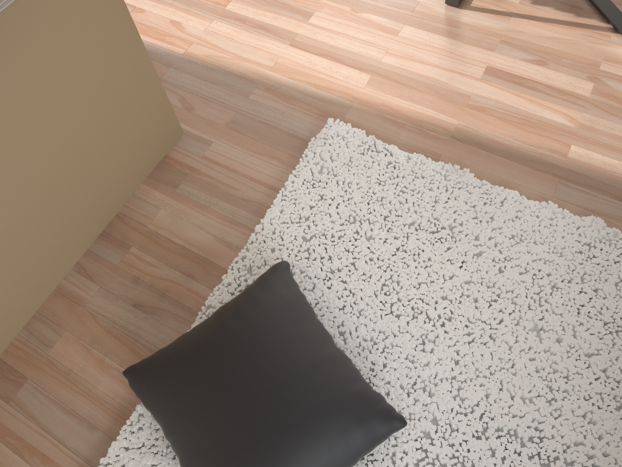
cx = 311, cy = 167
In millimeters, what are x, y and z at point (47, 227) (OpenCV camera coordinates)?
(-841, 190, 1704)

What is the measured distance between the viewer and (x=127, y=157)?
1.93 metres

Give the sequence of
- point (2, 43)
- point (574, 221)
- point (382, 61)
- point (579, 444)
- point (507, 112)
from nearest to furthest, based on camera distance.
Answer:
point (2, 43) < point (579, 444) < point (574, 221) < point (507, 112) < point (382, 61)

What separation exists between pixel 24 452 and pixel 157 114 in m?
1.15

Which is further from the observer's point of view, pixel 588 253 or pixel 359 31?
pixel 359 31

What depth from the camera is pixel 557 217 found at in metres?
1.83

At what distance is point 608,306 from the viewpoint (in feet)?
5.39

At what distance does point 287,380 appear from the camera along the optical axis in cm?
142

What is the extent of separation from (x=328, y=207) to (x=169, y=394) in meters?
0.79

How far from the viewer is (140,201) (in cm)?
202

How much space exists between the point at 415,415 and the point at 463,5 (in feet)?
5.87

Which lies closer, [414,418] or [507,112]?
[414,418]

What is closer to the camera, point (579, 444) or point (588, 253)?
point (579, 444)

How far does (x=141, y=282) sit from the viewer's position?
6.03 ft

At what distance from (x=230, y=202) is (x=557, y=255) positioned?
114 centimetres

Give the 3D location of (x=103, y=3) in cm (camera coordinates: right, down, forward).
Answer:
(-61, -48, 156)

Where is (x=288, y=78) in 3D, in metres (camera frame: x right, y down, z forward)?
(-0.10, -0.38, 2.31)

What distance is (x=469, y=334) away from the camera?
1.64 meters

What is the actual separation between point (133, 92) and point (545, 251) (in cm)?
148

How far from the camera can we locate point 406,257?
1779 mm

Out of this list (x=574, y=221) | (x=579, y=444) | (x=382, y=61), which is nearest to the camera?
(x=579, y=444)

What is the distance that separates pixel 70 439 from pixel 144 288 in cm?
48

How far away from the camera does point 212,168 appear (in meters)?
2.08
